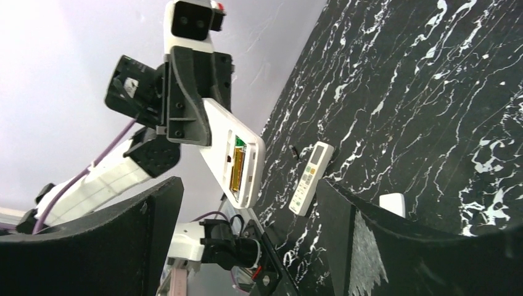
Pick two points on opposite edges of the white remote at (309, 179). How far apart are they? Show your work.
Physical size ~ 14.8 cm
Edge pixels: (295, 213), (326, 143)
Size in the image = sqrt((326 - 295)**2 + (213 - 143)**2) = 77 px
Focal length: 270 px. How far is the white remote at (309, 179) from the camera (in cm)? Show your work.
Depth = focal length * physical size / size in the image = 270 * 14.8 / 77 = 51.9 cm
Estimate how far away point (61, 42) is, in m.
0.61
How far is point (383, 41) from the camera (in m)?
0.50
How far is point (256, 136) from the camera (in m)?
0.17
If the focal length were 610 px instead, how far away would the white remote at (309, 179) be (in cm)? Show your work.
Depth = focal length * physical size / size in the image = 610 * 14.8 / 77 = 117.2 cm
